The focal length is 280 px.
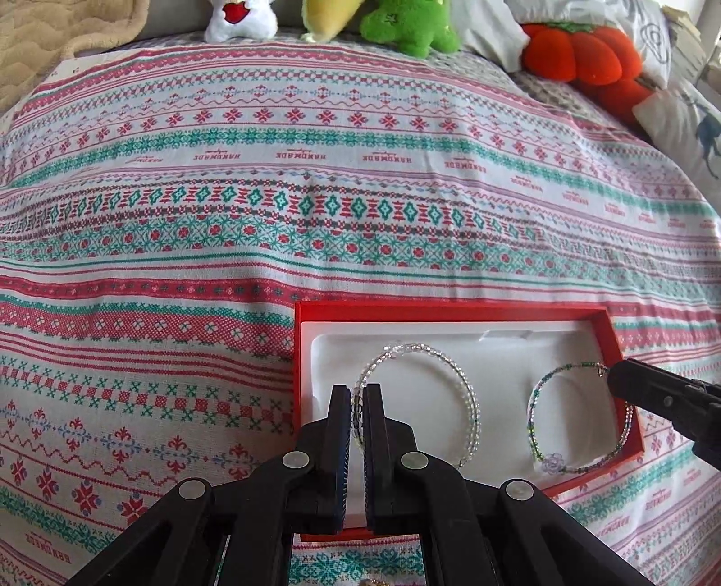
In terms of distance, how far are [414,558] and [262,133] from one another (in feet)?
1.07

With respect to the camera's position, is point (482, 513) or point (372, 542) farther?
point (372, 542)

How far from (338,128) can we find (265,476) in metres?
0.28

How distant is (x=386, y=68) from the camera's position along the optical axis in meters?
0.30

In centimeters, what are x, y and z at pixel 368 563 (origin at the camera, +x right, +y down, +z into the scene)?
(0.4, 13.3, 12.9)

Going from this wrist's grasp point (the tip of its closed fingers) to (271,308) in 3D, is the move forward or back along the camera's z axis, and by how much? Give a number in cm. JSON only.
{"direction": "forward", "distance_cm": 5.0}

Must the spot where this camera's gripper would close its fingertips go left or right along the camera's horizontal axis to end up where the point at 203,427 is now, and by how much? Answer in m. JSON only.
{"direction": "left", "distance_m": 0.075}

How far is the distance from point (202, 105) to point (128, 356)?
241mm

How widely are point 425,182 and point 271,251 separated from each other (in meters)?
0.14

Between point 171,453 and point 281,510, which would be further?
point 171,453

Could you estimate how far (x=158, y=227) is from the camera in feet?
0.61

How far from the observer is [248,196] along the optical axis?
0.677 ft

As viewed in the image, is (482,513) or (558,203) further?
(558,203)

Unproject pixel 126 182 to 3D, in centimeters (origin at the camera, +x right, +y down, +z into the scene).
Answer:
(-18.4, -9.5, 19.7)

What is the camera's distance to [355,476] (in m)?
0.12

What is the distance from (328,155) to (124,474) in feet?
0.88

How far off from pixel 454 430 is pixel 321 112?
10.96 inches

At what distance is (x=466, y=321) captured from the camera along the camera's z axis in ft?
0.52

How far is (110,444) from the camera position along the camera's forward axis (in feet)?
0.39

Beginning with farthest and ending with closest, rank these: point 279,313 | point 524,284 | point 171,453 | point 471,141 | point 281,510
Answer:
point 471,141
point 524,284
point 279,313
point 171,453
point 281,510

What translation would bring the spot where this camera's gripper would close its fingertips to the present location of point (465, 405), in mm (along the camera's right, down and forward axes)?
(49, 13, 13)

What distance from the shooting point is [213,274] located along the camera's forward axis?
183mm

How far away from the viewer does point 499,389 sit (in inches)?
5.87

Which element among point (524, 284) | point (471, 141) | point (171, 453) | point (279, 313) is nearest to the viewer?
point (171, 453)

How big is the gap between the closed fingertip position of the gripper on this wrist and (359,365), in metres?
0.02

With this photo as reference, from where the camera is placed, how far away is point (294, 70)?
10.68 inches

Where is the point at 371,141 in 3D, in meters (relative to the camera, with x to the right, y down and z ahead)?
(0.009, -0.143, 0.266)
